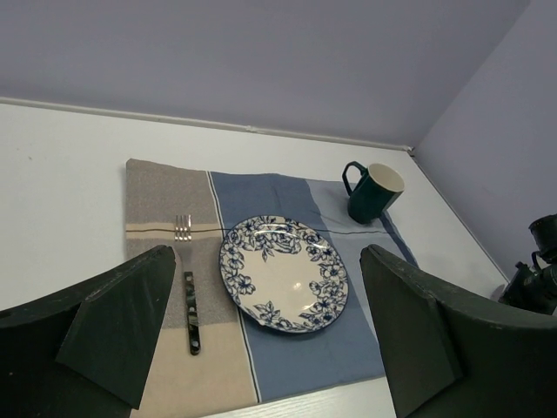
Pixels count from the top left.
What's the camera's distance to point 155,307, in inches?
5.1 inches
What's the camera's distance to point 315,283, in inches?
21.8 inches
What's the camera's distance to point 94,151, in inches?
23.1 inches
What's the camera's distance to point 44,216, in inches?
18.7 inches
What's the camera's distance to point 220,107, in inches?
30.2 inches
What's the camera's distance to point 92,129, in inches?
24.6 inches
